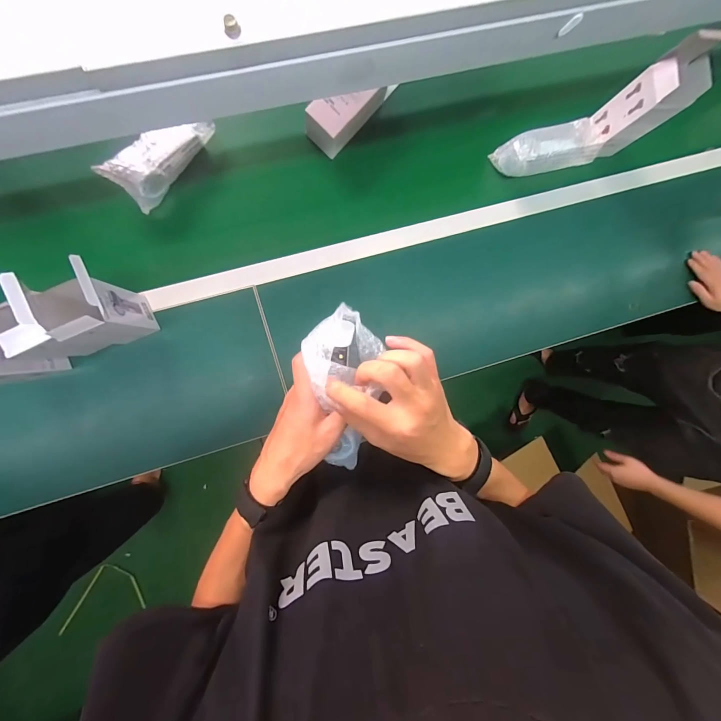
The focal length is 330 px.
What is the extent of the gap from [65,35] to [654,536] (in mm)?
1830

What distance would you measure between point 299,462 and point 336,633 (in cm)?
13.5

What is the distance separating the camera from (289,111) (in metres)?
0.65

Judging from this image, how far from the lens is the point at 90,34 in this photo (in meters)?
0.22

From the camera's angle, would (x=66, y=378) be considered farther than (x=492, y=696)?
Yes

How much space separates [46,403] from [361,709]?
0.77 m

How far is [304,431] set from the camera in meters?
0.31

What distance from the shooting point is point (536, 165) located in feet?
2.21

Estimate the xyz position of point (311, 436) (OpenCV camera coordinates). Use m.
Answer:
(-0.047, 0.073, 0.314)

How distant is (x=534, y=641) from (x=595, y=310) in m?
0.76

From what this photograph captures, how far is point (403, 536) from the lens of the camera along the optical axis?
0.29m

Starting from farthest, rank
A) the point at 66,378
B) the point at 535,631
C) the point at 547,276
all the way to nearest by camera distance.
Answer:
the point at 547,276 → the point at 66,378 → the point at 535,631

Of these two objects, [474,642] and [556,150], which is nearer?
[474,642]

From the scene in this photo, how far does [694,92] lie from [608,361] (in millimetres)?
723

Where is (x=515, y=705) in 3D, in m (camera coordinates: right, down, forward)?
(0.080, 0.179, 0.172)

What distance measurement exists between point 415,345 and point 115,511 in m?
1.41

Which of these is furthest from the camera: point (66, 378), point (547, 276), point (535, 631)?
point (547, 276)

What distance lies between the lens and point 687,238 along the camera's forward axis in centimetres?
87.2

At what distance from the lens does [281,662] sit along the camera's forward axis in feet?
0.69

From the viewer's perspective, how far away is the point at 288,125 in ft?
2.18

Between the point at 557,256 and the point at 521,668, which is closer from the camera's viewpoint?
the point at 521,668

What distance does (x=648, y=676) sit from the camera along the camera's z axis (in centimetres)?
19.0

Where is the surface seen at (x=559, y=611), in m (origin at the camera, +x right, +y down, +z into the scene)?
(0.126, 0.159, 0.209)
